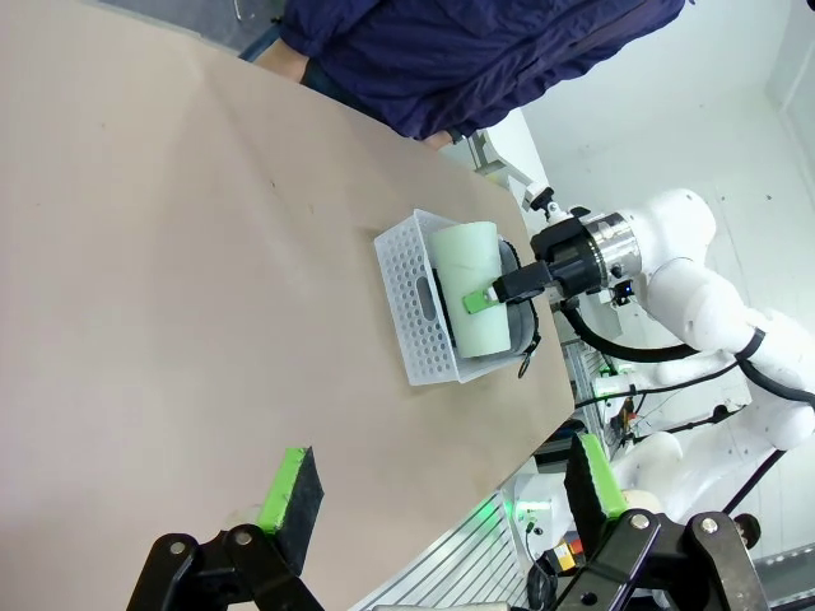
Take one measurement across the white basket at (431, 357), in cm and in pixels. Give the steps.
Physical size ≈ 20.8 cm
Edge pixels: (396, 225), (470, 380)
Size in pixels = sqrt((470 - 396)^2 + (380 - 225)^2) = 172 px
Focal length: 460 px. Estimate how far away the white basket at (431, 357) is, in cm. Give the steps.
Distance = focal length * physical size / size in pixels = 460 * 20.8 / 172 = 55.6 cm
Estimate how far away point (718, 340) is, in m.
0.435
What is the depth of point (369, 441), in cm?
47.3
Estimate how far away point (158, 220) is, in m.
0.335
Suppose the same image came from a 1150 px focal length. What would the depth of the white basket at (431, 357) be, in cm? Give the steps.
Distance = focal length * physical size / size in pixels = 1150 * 20.8 / 172 = 139.1 cm
